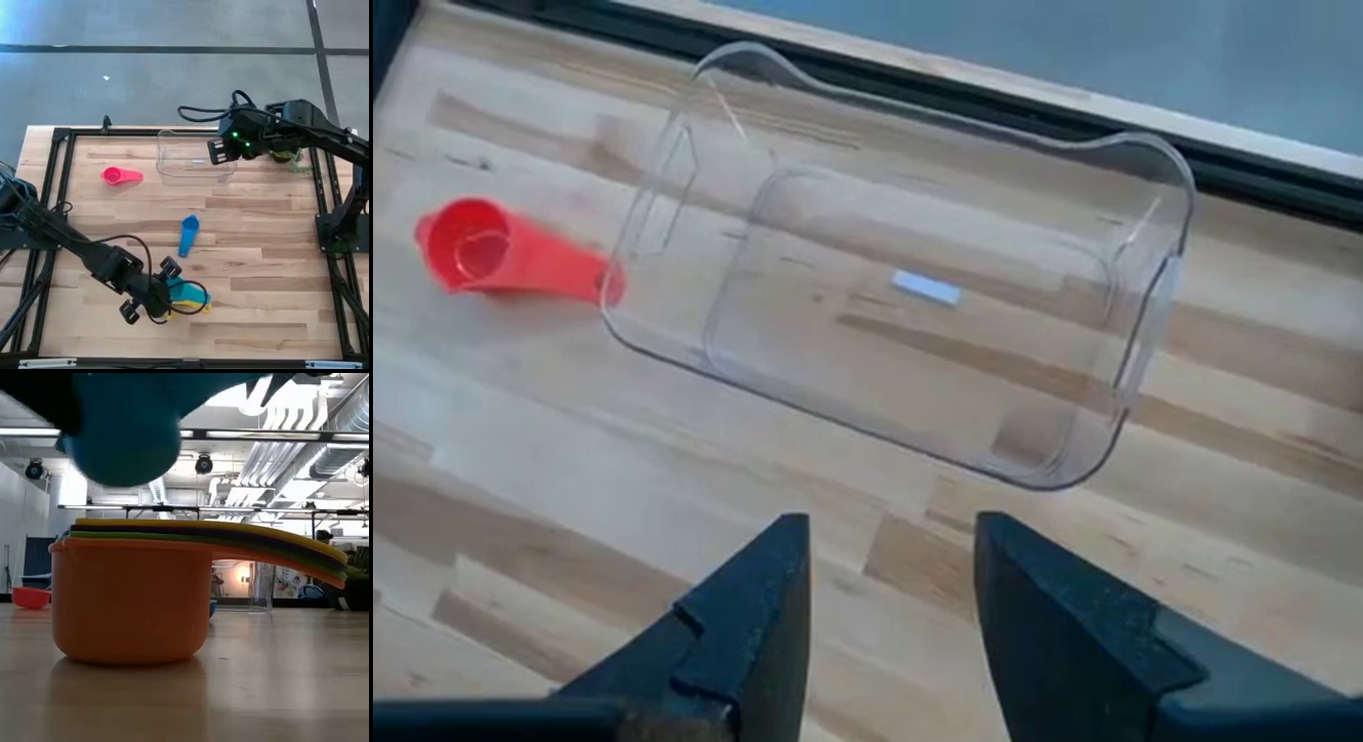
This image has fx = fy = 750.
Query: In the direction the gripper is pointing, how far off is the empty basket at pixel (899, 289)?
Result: 36 cm.
